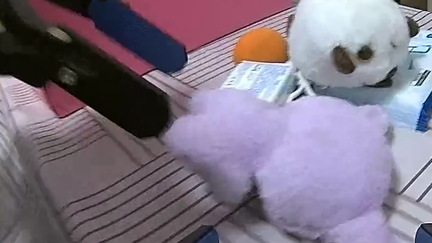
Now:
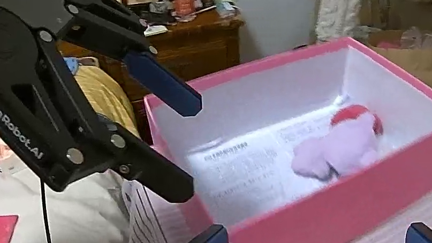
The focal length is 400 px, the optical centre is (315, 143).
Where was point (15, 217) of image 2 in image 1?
out of view
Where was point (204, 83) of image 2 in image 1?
out of view
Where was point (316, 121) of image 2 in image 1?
hidden
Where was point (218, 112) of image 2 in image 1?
out of view
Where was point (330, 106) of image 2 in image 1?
out of view
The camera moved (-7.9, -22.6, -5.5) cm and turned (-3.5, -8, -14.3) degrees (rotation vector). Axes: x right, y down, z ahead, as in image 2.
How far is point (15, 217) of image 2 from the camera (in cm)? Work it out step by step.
Same point in image 1: out of view, so can't triangulate
Estimated depth ≈ 63.6 cm
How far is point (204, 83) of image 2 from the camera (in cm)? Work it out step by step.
Same point in image 1: out of view, so can't triangulate
Estimated depth ≈ 42.8 cm
